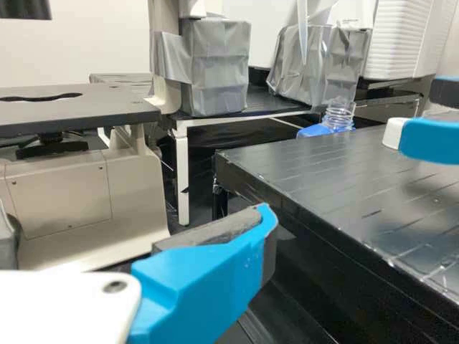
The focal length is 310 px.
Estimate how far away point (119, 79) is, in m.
0.71
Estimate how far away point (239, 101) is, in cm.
41.5
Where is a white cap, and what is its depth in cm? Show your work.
Position in the image: (392, 134)
Edge pixels: (388, 147), (399, 117)
Span in the image = sqrt((399 - 388)^2 + (147 - 117)^2) = 32 px
True span ≈ 3.1 cm
Distance = focal length * true span / span in the image = 310 * 3.1 / 32 = 30.0 cm
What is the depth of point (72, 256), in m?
0.35
